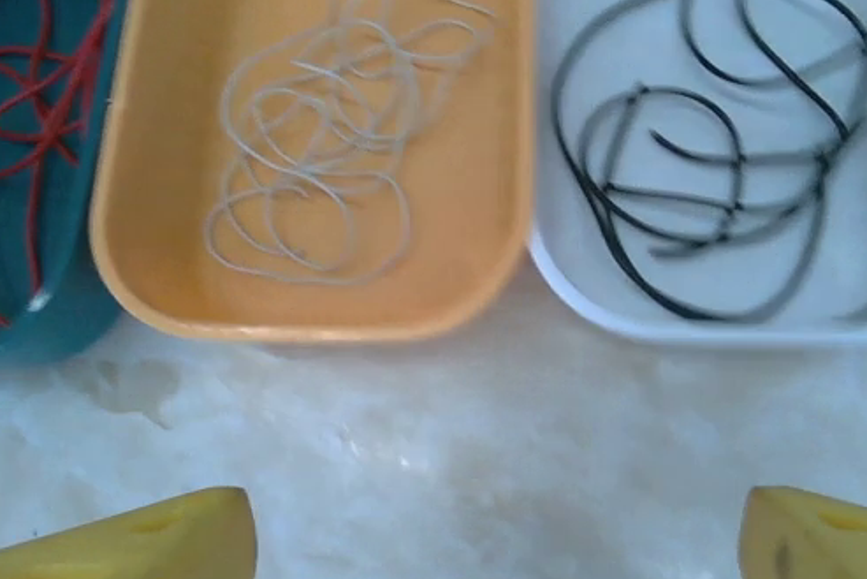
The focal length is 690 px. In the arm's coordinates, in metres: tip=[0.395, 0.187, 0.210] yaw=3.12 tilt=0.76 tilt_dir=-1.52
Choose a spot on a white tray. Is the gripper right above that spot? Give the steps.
White tray: pixel (758, 331)
Going straight down, the gripper lands at: (528, 496)
Gap right in the picture ≈ 0.080 m
Gap up in the picture ≈ 0.053 m
Picture right, in the arm's axes = (cos(yaw), sin(yaw)) = (cos(3.12), sin(3.12)) = (-1.000, 0.022)
Picture up, in the arm's axes = (-sin(yaw), cos(yaw)) = (-0.022, -1.000)
Move = gap right * picture right + gap up * picture up = 0.080 * (-1.000, 0.022) + 0.053 * (-0.022, -1.000) = (-0.081, -0.051) m
New position = tip + move = (0.395, 0.187) + (-0.081, -0.051) = (0.314, 0.136) m
Length of the move = sqrt((-0.081)^2 + (-0.051)^2) = 0.096 m
Lined up (within 0.02 m)? 0.096 >= 0.02, so no
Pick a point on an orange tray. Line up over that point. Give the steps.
Orange tray: pixel (310, 310)
Going straight down, the gripper lands at: (528, 496)
Gap right in the picture ≈ -0.093 m
Gap up in the picture ≈ 0.078 m
Picture right, in the arm's axes = (cos(yaw), sin(yaw)) = (cos(3.12), sin(3.12)) = (-1.000, 0.022)
Picture up, in the arm's axes = (-sin(yaw), cos(yaw)) = (-0.022, -1.000)
Move = gap right * picture right + gap up * picture up = -0.093 * (-1.000, 0.022) + 0.078 * (-0.022, -1.000) = (0.091, -0.080) m
New position = tip + move = (0.395, 0.187) + (0.091, -0.080) = (0.486, 0.107) m
Length of the move = sqrt(0.091^2 + (-0.080)^2) = 0.121 m
Lined up to begin with (within 0.02 m)? 0.121 >= 0.02, so no
